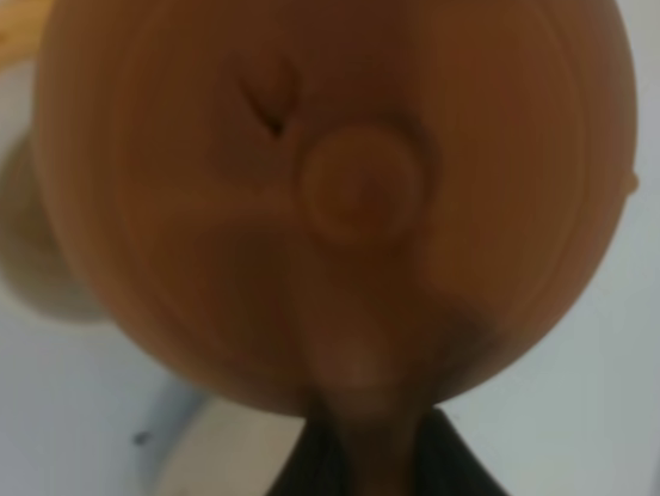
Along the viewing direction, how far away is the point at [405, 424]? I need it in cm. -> 10.9 cm.
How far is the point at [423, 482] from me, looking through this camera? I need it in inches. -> 3.8 in.
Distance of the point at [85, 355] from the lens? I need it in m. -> 0.210 m.
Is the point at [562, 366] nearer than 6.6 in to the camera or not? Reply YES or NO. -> NO.
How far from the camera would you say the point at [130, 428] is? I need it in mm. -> 229 mm.
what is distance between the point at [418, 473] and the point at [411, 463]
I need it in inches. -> 0.2 in.
